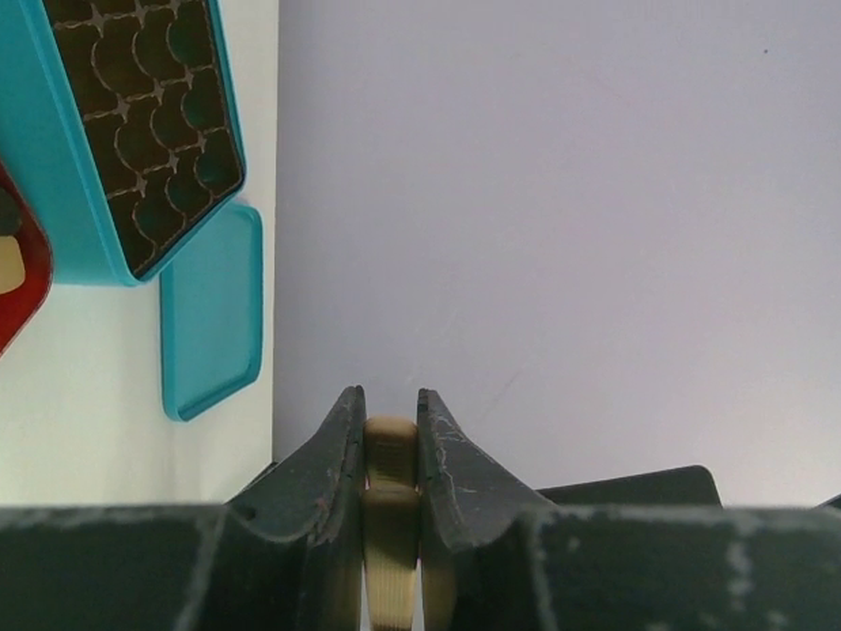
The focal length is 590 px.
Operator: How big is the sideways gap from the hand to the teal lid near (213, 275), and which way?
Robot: Left 16.8 cm.
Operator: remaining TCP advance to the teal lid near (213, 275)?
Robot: 30.1 cm.
